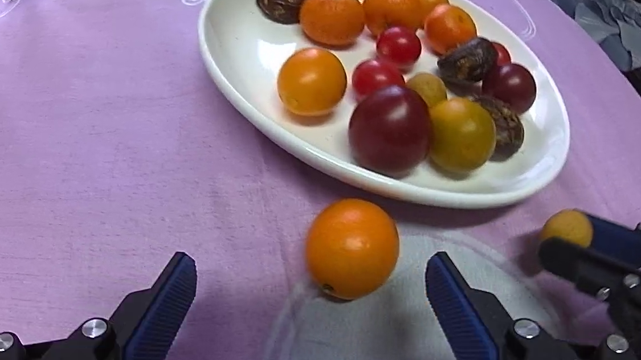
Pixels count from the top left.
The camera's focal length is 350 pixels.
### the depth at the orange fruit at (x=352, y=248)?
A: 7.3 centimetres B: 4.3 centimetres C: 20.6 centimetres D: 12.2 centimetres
D

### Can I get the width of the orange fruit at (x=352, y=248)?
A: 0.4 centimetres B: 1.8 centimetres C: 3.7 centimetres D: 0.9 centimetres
C

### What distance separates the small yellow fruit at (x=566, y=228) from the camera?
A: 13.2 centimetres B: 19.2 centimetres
A

